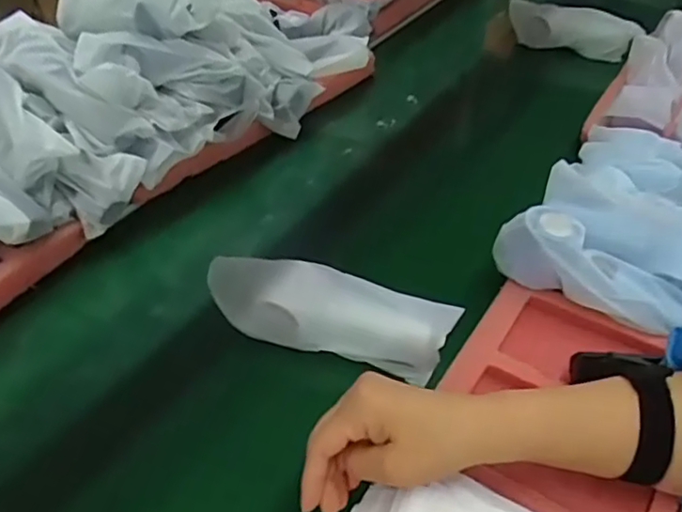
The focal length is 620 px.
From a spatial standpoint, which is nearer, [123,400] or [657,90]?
[123,400]

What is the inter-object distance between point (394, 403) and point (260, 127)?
49.7 centimetres

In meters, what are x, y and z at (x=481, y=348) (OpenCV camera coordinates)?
(0.127, 0.083, 0.554)

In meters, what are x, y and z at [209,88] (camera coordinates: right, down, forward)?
(-0.146, -0.187, 0.700)

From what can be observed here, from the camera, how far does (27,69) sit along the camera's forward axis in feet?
2.154

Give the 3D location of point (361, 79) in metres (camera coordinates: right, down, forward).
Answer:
(0.030, -0.259, 0.906)

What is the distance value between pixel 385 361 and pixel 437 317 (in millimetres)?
56

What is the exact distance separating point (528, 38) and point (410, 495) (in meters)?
0.846

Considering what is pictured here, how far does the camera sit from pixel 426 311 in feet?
1.673

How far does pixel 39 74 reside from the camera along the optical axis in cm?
65.7

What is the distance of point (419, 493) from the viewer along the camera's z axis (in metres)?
0.377

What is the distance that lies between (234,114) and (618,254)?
0.444 metres

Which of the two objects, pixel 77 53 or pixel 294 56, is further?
pixel 294 56

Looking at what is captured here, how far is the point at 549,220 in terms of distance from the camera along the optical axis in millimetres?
533

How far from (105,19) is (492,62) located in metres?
0.621

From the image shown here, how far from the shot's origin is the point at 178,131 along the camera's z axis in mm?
689

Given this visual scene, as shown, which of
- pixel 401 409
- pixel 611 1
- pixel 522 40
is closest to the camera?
pixel 401 409

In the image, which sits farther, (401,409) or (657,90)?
(657,90)

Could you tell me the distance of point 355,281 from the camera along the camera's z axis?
0.532m

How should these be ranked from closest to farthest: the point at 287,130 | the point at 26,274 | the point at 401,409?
the point at 401,409 → the point at 26,274 → the point at 287,130

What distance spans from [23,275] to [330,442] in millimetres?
381

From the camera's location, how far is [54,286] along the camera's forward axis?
65.7 centimetres

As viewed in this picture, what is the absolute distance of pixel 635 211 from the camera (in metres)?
0.558
